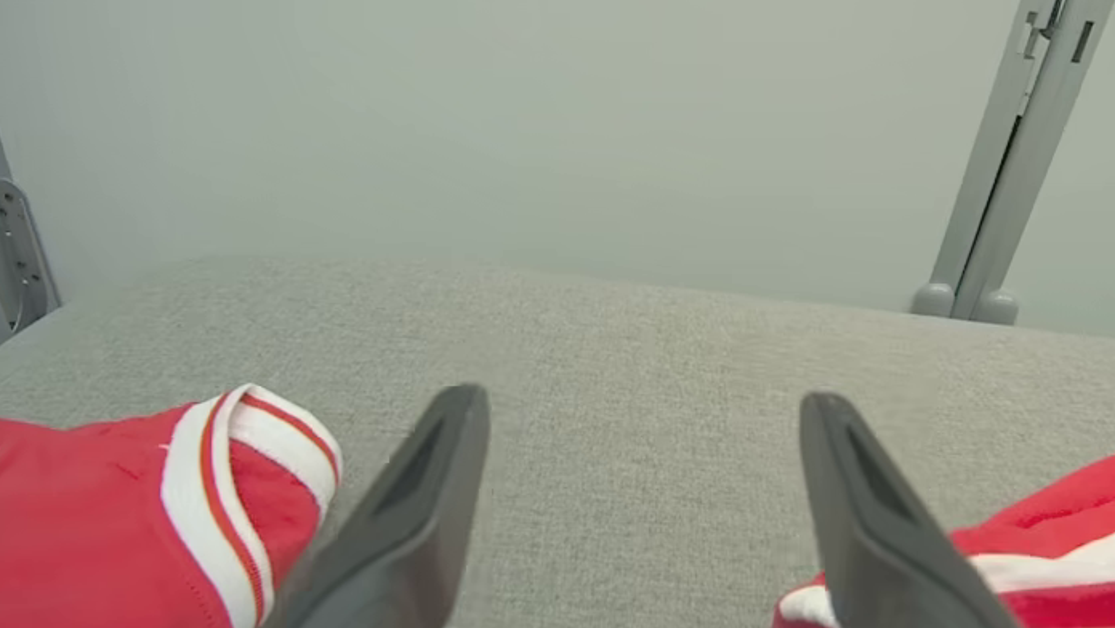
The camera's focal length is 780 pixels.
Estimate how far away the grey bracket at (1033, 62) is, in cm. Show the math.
Physical span ~ 7.3 cm
Edge pixels: (1004, 53), (1082, 79)
Apparent span = sqrt((1082 - 1004)**2 + (79 - 53)**2) = 82 px
Distance from the camera = focal length * physical span / apparent span = 780 * 7.3 / 82 = 69.4 cm
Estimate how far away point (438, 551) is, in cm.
8.2
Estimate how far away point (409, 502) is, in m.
0.083
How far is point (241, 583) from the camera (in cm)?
20.5
